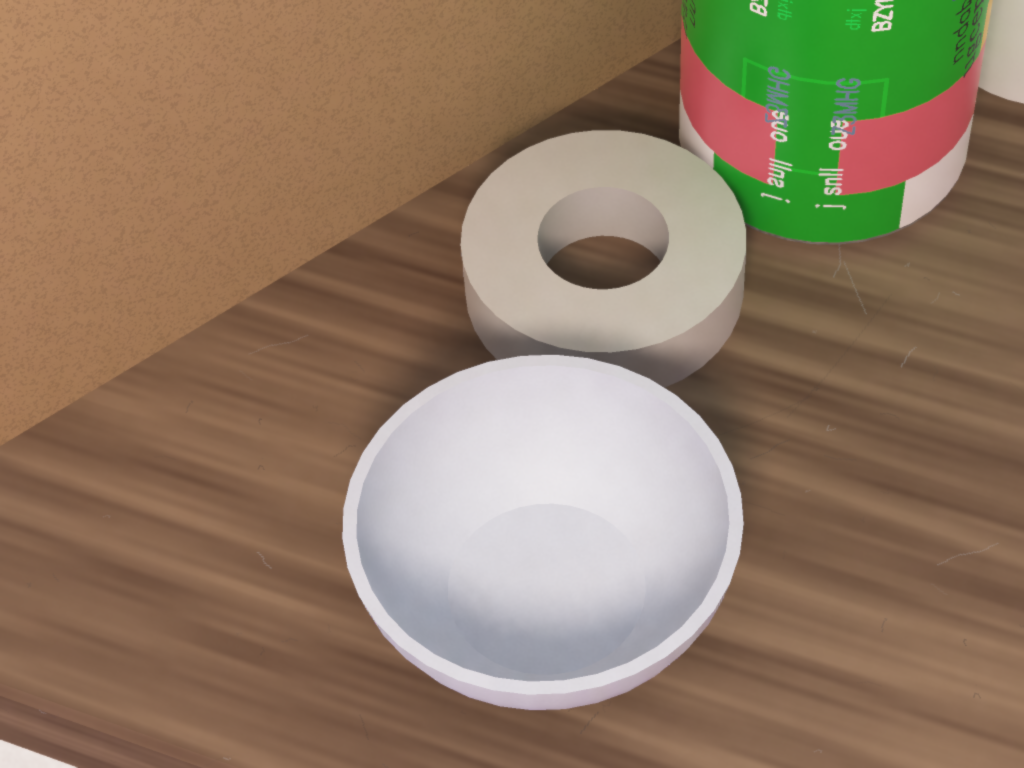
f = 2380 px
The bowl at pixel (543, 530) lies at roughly 548 millimetres from the camera.
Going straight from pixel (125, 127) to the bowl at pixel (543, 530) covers 131 millimetres.
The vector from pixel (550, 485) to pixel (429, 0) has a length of 118 millimetres.
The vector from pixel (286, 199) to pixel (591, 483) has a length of 104 millimetres.
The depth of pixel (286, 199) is 580 millimetres.
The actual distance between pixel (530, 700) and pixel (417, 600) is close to 49 millimetres.
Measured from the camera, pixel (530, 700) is 493 millimetres away.
